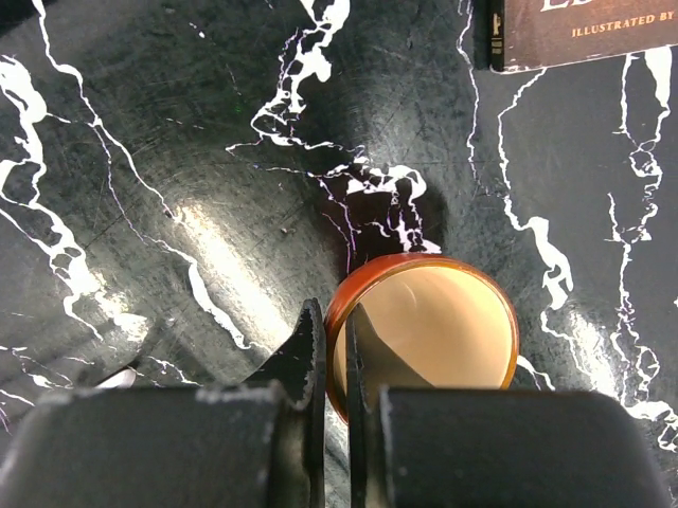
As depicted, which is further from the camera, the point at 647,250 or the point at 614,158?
the point at 647,250

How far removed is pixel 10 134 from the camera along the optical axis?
0.144m

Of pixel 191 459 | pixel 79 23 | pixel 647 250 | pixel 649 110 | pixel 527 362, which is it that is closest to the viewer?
pixel 191 459

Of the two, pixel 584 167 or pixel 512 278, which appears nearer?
pixel 584 167

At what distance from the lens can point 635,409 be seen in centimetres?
23.7

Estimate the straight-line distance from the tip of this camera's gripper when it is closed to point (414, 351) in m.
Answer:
0.035

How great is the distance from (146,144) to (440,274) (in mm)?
116

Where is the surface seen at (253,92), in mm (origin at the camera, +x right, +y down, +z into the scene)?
(-31, -58, 145)

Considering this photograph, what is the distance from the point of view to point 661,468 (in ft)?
0.867

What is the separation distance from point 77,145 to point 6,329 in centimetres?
9.4

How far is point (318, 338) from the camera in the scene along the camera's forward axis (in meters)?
0.107

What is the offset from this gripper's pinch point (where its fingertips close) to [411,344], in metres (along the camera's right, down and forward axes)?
(0.028, 0.014, 0.011)

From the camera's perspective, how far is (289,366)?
88 mm

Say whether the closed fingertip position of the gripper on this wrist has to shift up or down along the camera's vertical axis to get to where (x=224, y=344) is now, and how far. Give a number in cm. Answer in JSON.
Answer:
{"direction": "down", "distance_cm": 2.1}

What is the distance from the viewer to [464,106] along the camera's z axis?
0.153 metres

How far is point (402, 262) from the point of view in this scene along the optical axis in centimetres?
13.1

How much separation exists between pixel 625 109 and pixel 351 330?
0.139 metres

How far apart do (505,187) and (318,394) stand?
0.429ft

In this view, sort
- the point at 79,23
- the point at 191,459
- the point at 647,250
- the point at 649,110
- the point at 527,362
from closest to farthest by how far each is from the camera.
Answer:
the point at 191,459
the point at 79,23
the point at 649,110
the point at 647,250
the point at 527,362

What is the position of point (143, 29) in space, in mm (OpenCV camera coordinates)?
(-65, -75, 133)

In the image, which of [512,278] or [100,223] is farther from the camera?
[512,278]

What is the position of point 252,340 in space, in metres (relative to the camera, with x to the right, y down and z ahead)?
(-0.042, 0.038, 0.193)

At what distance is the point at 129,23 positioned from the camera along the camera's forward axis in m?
0.132

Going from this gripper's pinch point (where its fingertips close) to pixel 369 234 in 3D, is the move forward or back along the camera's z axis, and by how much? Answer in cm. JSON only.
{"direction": "forward", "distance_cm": 2.4}

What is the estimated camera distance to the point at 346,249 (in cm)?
17.5

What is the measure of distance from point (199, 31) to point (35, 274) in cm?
11.9

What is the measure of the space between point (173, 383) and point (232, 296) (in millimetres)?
59
